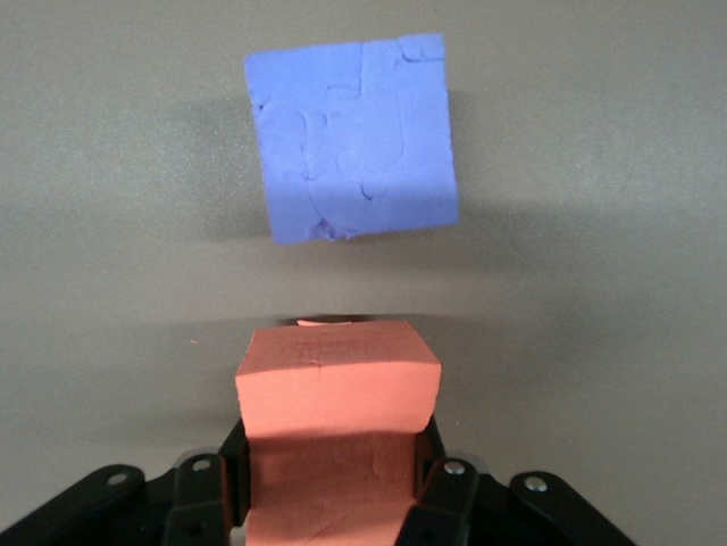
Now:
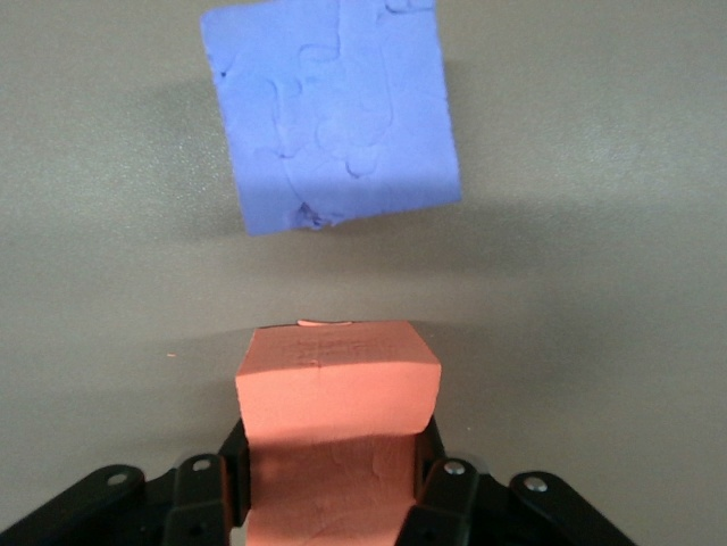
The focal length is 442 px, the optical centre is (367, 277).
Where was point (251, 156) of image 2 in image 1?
[281, 177]
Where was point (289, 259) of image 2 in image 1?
[303, 262]
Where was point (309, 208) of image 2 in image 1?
[327, 223]
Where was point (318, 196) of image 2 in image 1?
[335, 213]
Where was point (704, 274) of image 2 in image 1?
[679, 294]
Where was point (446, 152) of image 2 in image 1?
[448, 182]
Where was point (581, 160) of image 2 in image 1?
[571, 186]
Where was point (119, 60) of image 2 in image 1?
[163, 78]
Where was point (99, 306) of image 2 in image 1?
[132, 294]
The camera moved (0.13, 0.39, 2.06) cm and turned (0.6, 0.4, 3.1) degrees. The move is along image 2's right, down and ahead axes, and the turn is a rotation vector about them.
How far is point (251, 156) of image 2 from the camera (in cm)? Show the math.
Match in image 1: (281, 177)
Lens distortion: small
Without the rotation = (281, 177) rotated by (-0.6, -0.4, -3.1) degrees = (273, 187)
Parallax in y = 187 − 156 = 31 px
Pixels from centre = 187 − 277 = -90 px
Depth = (focal length × move down − pixels from centre × move ahead) / parallax = (442 × 0.39 − (-90) × 2.06) / 31 = (172.38 − (-185.4)) / 31 = 357.78 / 31 = 11.5 cm
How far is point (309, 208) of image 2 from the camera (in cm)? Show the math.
Match in image 1: (327, 223)
Lens distortion: small
Without the rotation = (327, 223) rotated by (-0.6, -0.4, -3.1) degrees = (321, 230)
Parallax in y = 230 − 208 = 22 px
Pixels from centre = 230 − 277 = -47 px
Depth = (focal length × move down − pixels from centre × move ahead) / parallax = (442 × 0.39 − (-47) × 2.06) / 22 = (172.38 − (-96.82)) / 22 = 269.2 / 22 = 12.2 cm
